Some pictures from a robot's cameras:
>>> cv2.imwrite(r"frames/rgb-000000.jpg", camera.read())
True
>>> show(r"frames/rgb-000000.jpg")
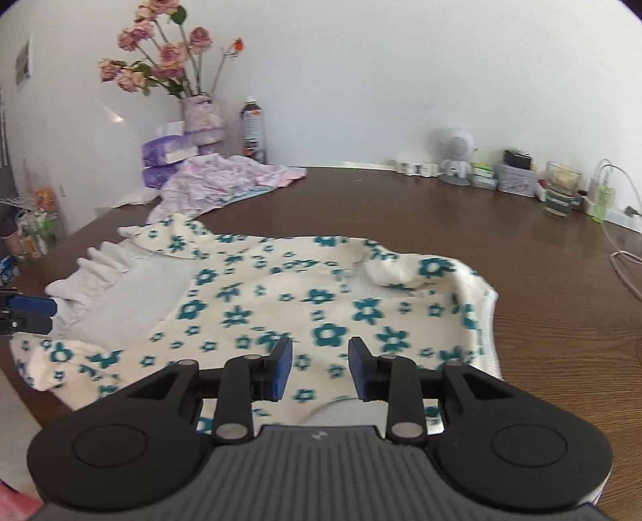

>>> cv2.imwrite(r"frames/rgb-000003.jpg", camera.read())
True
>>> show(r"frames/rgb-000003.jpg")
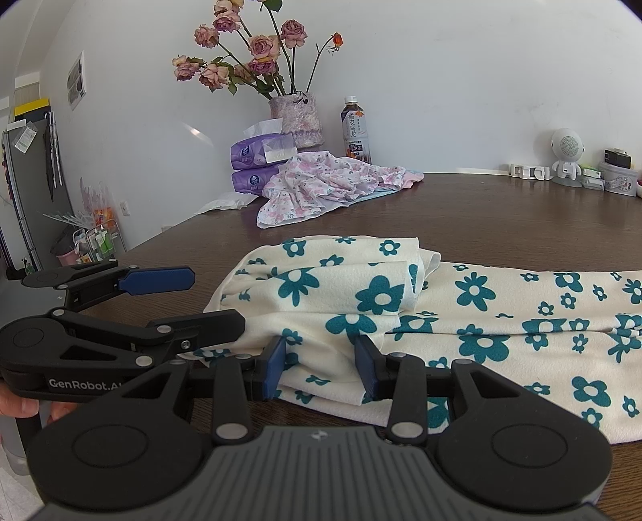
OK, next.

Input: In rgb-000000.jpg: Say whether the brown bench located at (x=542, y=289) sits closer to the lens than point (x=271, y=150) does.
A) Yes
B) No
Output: A)
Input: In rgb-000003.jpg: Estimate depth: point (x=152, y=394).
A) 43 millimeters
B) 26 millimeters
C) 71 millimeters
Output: C)
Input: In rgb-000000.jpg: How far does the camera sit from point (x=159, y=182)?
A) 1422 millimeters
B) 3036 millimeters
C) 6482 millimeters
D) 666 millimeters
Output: D)
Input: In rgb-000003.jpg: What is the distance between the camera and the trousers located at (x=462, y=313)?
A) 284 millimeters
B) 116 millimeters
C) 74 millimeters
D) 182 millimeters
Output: D)
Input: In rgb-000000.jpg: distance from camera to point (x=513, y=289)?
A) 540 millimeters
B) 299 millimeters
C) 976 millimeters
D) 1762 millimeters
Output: B)
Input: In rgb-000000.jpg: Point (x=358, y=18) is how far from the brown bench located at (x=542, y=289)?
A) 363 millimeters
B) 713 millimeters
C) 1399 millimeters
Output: B)
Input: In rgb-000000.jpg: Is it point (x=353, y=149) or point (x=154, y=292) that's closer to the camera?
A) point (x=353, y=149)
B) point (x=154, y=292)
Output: B)
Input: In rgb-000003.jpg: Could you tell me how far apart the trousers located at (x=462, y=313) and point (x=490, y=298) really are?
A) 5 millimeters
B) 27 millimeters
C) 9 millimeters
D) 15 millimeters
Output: B)
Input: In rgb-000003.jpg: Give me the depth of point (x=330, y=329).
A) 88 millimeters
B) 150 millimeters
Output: B)
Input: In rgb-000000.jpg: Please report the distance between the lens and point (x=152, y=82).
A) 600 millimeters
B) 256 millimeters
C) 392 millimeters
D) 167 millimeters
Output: A)
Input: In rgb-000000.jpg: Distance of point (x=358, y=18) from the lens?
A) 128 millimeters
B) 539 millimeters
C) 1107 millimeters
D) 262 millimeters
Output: B)
